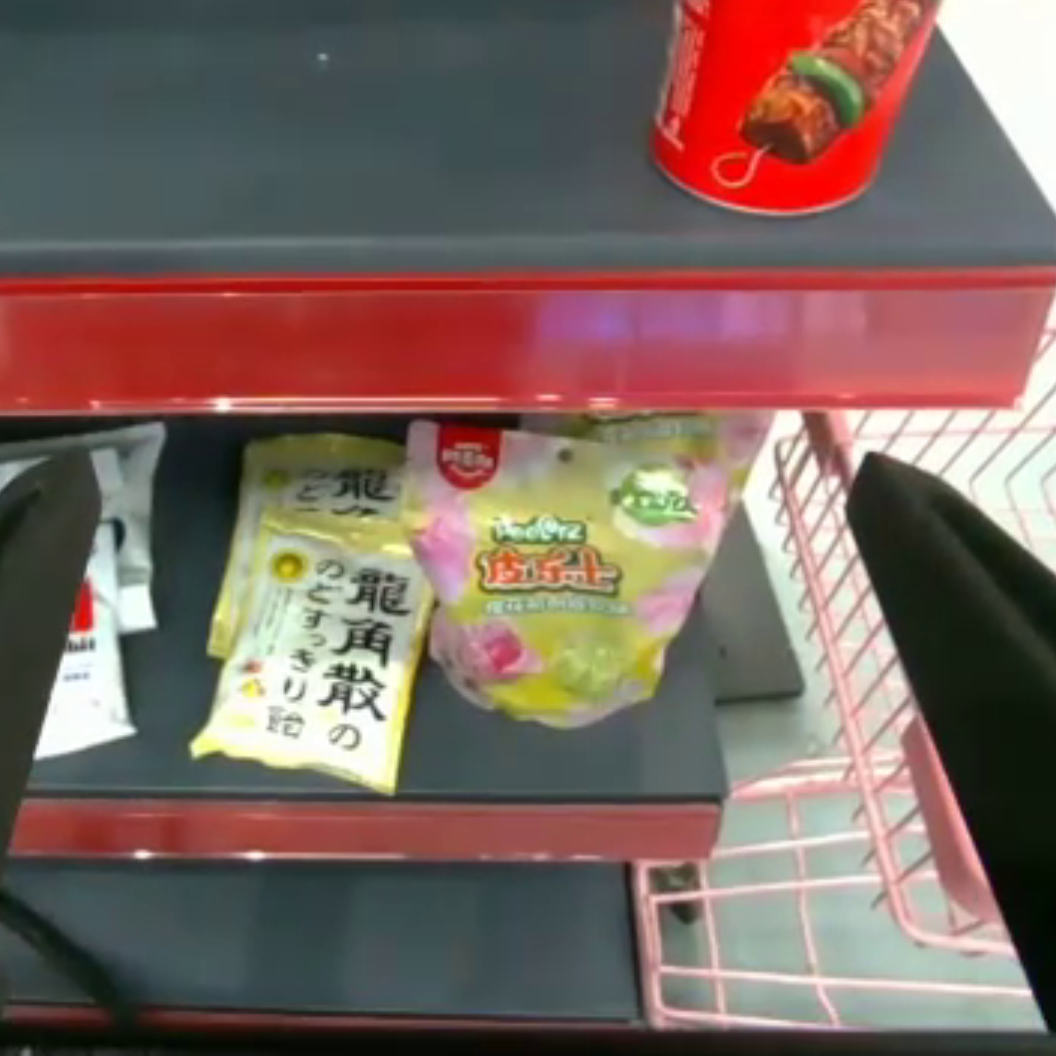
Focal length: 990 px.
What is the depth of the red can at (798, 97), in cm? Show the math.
Real span ≈ 6.0 cm
Endpoints: (662, 97), (901, 97)
Apparent span = 901 − 662 = 239 px
Depth = focal length × real span / apparent span = 990 × 6.0 / 239 = 24.9 cm
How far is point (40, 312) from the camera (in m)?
0.280
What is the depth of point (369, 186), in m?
0.291
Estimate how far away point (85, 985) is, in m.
0.913
